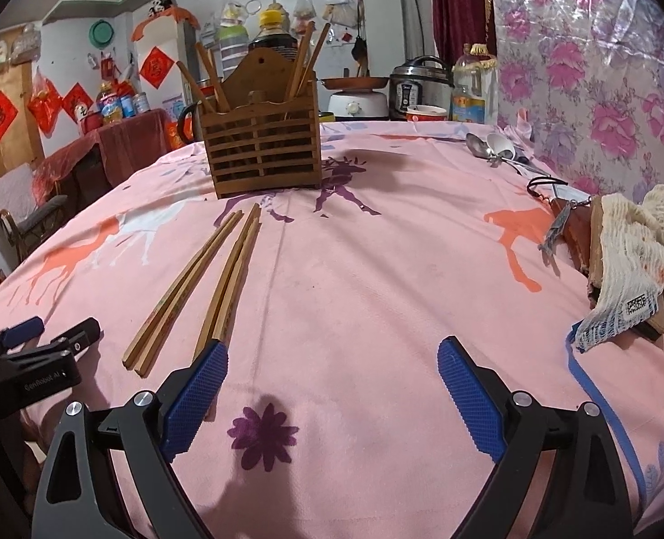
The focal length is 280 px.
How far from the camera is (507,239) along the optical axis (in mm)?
206

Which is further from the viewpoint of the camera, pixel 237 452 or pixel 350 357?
pixel 350 357

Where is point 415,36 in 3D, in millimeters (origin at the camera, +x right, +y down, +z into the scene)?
(681, -1901, 1603)

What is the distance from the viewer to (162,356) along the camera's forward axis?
0.467 feet

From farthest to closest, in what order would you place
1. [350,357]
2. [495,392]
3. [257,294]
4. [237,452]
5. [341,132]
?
1. [341,132]
2. [257,294]
3. [350,357]
4. [237,452]
5. [495,392]

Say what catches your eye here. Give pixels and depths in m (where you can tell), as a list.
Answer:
- wooden block (595, 239)
- holder (263, 149): 0.311 m
- chopsticks (227, 284): 0.193 m

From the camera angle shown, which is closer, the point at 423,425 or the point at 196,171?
the point at 423,425

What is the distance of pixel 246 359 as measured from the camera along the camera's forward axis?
14.0cm

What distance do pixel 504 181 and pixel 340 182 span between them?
0.743 feet

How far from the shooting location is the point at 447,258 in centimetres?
19.5

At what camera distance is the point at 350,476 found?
3.43 inches

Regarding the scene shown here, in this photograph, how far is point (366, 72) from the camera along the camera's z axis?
193.1 centimetres

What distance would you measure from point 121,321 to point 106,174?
1.770 metres

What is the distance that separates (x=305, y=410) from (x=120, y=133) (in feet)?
6.684

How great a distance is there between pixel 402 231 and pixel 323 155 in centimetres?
28.5

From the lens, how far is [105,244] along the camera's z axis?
0.277 meters

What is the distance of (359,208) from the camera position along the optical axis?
26.9 centimetres

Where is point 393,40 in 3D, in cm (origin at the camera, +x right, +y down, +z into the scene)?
(49.8, -186.3, 165.9)
